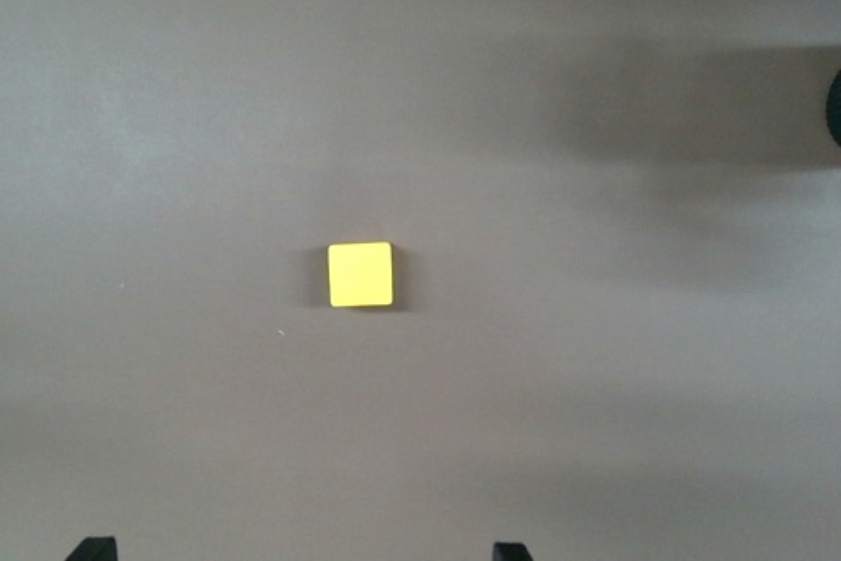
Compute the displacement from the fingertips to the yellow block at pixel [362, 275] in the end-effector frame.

2.2cm right, 6.0cm up, 35.1cm forward

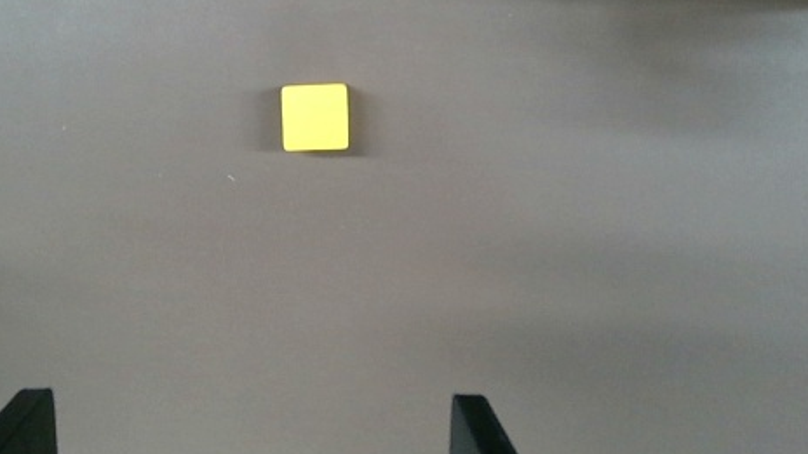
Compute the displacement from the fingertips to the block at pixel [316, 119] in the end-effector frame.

2.3cm right, 5.5cm up, 35.6cm forward

